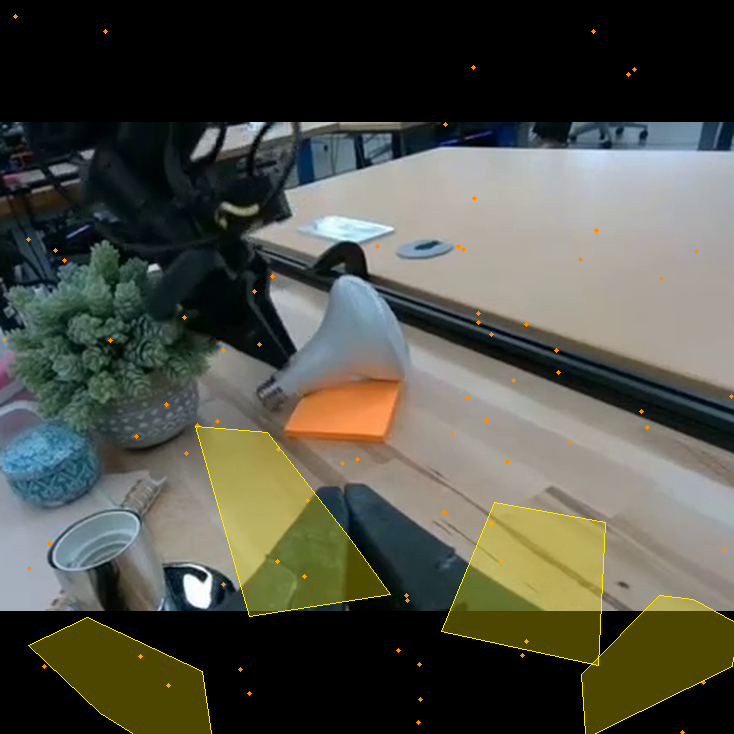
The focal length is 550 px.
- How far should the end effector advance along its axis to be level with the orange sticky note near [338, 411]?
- 30.0 centimetres
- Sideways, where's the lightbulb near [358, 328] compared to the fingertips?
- Right: 3.4 centimetres
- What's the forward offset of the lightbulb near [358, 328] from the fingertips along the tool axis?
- 31.0 centimetres
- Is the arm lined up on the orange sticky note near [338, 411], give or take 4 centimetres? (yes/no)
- No
